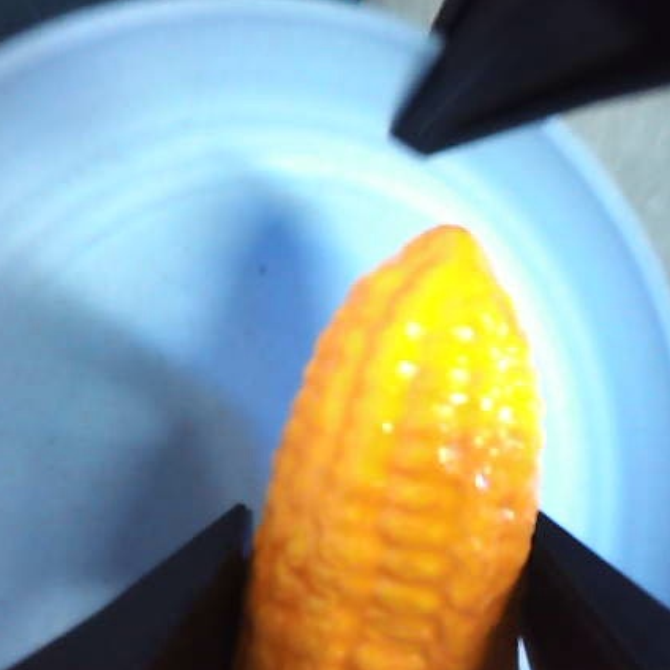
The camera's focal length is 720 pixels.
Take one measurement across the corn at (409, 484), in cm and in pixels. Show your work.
True size ≈ 4.0 cm
Opposite edges: (276, 467), (536, 501)
Apparent size = √((536 − 276)² + (501 − 467)²) = 262 px
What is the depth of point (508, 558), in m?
0.105
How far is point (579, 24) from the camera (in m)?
0.108
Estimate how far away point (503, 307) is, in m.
0.112
